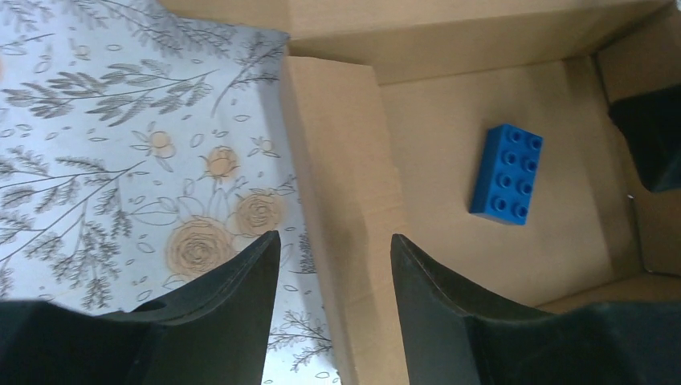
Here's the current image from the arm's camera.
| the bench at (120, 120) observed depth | 20.4 centimeters |
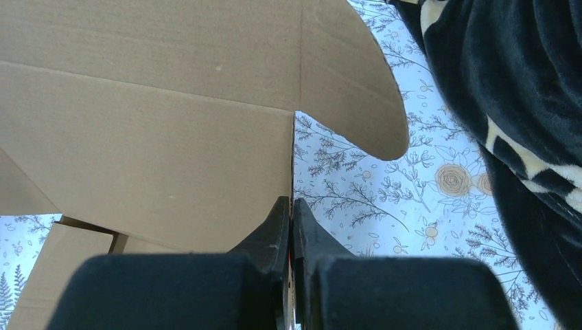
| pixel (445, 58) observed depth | 36.4 centimeters |
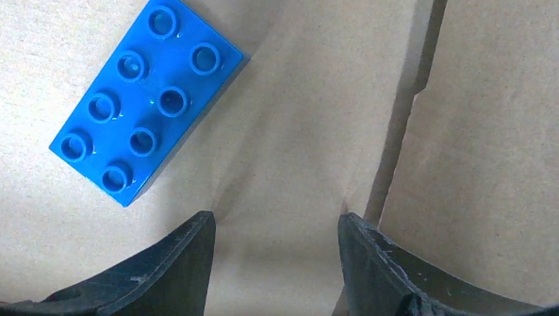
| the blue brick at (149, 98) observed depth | 13.2 centimeters |
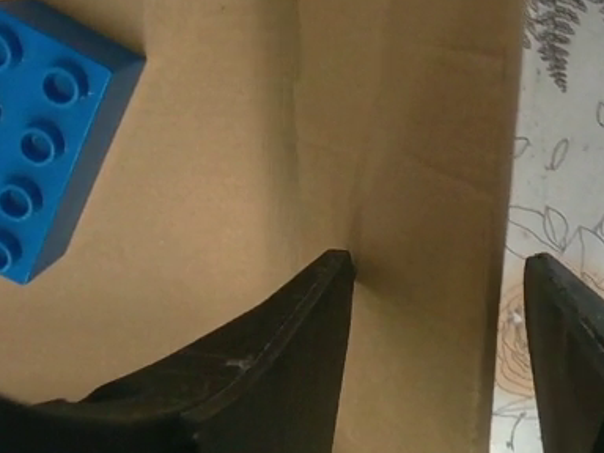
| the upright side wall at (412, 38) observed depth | 12.3 centimeters |
